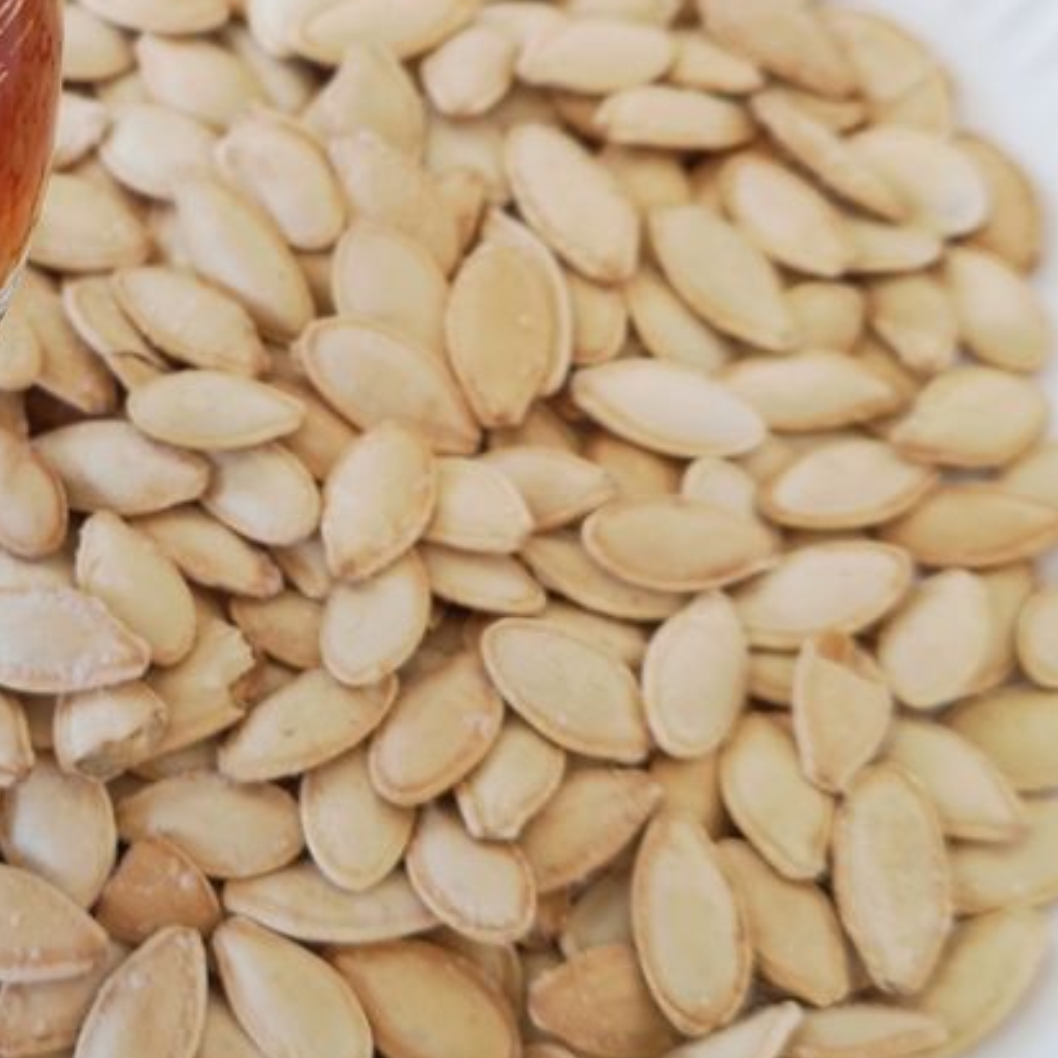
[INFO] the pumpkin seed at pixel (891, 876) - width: 1 centimeter.
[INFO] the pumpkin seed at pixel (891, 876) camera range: 26 centimeters.
